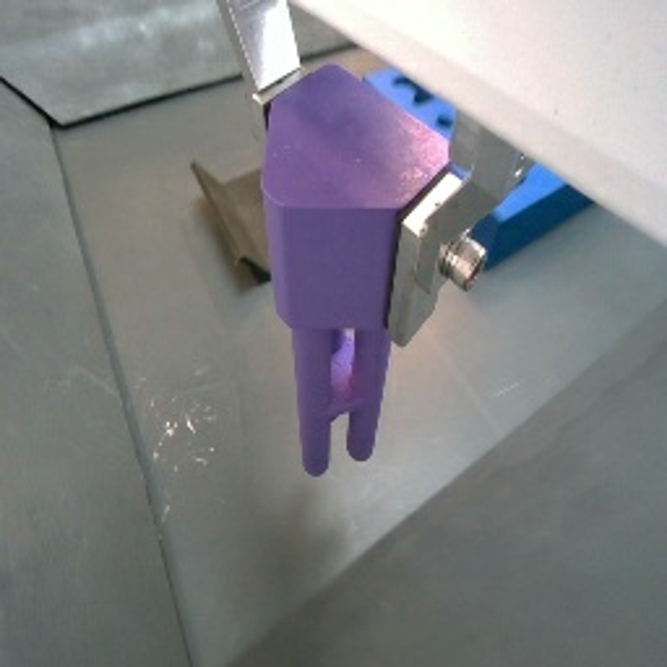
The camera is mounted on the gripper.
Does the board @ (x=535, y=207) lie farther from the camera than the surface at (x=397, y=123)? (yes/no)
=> Yes.
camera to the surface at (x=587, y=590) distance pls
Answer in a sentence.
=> It's 17.7 cm away.
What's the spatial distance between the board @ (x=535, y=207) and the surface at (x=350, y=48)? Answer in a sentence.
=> The distance is about 37.7 cm.
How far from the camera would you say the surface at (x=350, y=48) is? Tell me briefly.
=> About 63.1 cm from the camera.
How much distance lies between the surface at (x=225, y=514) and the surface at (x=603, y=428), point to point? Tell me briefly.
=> About 26.1 cm, straight-line.
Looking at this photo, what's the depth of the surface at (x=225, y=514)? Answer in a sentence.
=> I'd estimate 28.4 cm.
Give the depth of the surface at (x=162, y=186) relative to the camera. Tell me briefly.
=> Approximately 45.1 cm.
